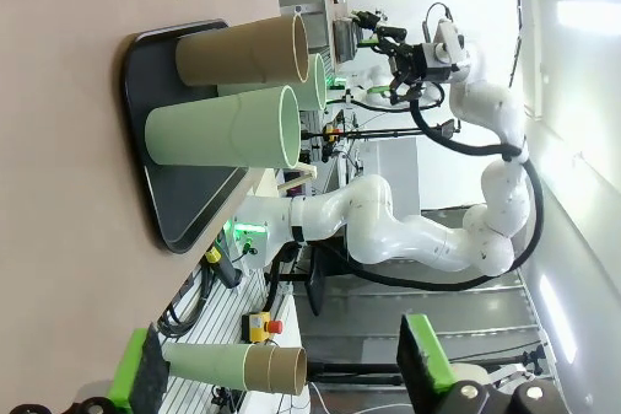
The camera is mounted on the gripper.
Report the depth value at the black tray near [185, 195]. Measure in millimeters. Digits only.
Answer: 595
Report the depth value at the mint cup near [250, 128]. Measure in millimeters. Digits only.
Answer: 416
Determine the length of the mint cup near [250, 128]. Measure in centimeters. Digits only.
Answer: 16.6
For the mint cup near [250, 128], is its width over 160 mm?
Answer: No.
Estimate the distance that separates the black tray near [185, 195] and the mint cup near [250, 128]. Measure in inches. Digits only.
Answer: 8.6
